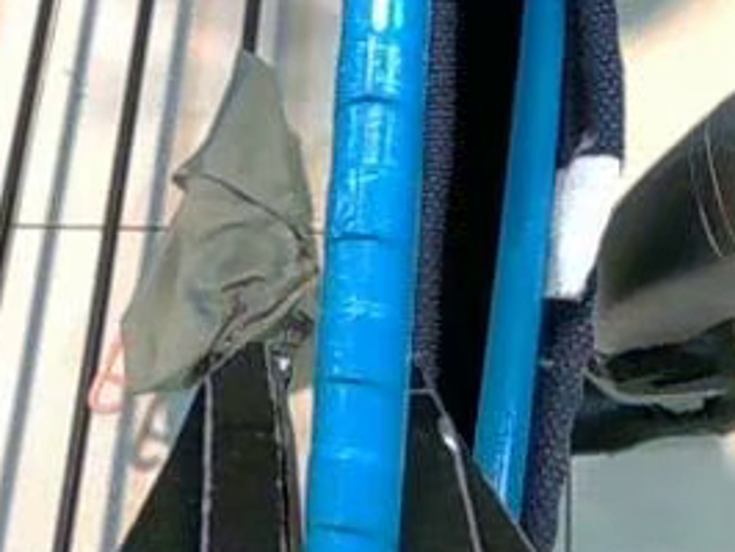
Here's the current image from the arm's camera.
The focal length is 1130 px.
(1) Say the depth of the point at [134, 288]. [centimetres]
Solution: 104.1 cm
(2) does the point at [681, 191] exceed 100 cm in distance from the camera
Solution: no
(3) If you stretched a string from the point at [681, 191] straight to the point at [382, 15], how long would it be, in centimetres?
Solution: 45.4 cm
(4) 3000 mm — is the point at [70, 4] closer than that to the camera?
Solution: yes
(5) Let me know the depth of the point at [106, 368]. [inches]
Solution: 36.5 in
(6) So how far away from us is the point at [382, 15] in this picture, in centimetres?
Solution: 7.8 cm
